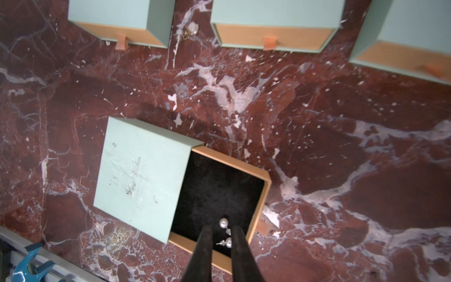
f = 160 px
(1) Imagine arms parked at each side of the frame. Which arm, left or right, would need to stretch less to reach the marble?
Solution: right
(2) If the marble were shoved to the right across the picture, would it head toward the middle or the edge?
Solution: the edge
